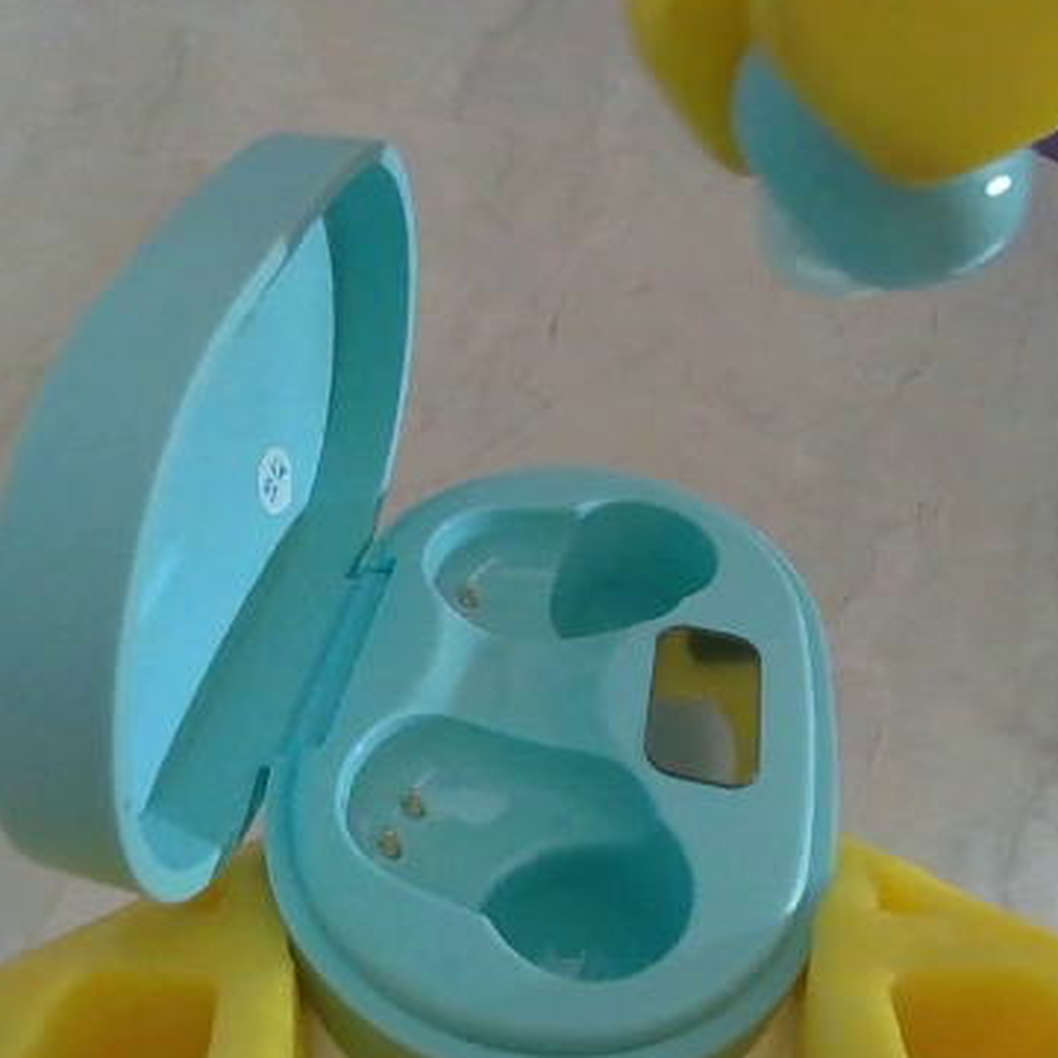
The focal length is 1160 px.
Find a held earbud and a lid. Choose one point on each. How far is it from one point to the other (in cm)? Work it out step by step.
Held earbud: pixel (891, 213), depth ≈ 7.0 cm
Lid: pixel (166, 627), depth ≈ 7.9 cm
Gap across the image ≈ 5.4 cm
Depth gap = 7.9 - 7.0 = 0.9 cm
Straight-line distance = √(gap across the image² + depth gap²) = √(5.4² + 0.9²) = 5.5 cm
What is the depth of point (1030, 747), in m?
0.349
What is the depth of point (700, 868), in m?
0.075
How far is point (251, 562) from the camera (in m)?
0.095
